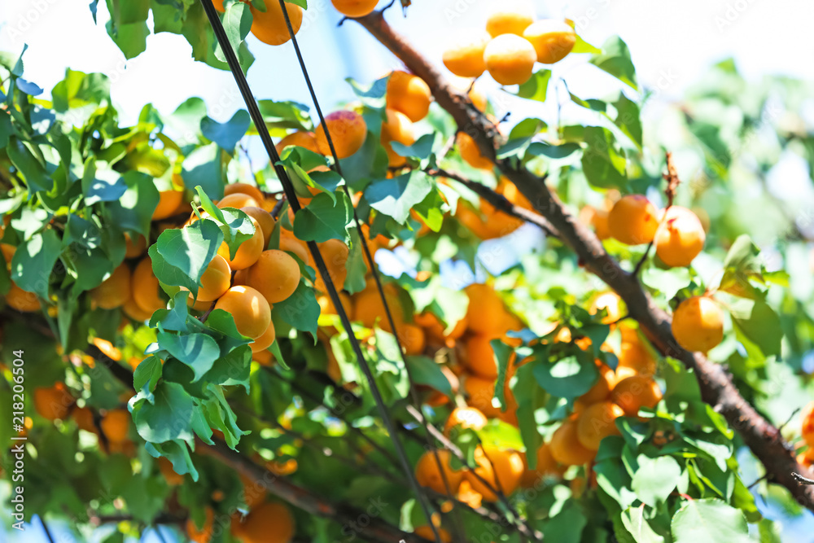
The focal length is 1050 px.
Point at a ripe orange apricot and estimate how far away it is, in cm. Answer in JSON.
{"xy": [679, 237], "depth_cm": 79.8}
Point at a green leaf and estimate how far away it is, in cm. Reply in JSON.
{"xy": [36, 262], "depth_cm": 74.1}
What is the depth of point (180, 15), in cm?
68.9
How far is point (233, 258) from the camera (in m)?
0.63
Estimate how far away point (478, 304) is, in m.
0.95
